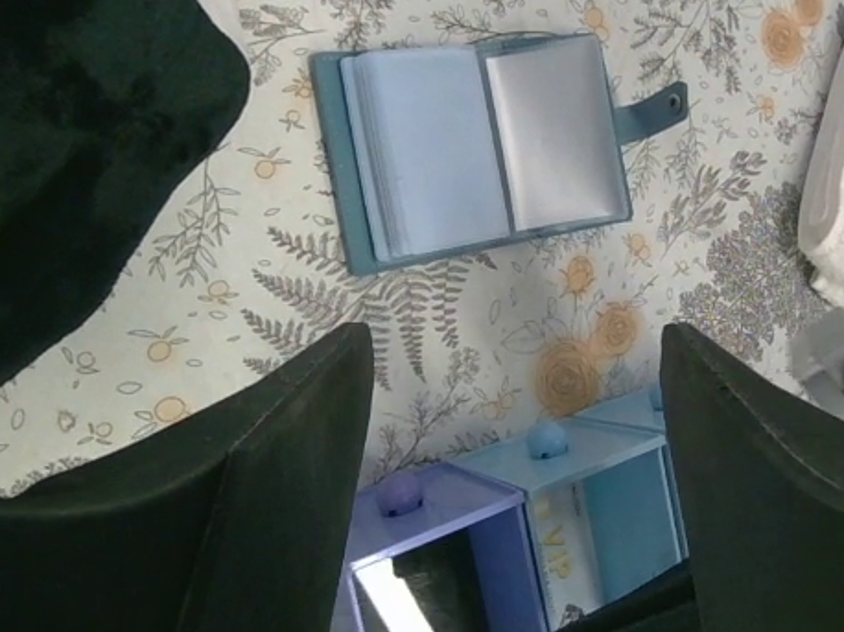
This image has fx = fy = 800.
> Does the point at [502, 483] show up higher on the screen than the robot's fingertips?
no
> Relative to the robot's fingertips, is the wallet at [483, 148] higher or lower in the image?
higher
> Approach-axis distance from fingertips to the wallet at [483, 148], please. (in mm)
approx. 198 millimeters
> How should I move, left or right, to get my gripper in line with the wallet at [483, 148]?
left
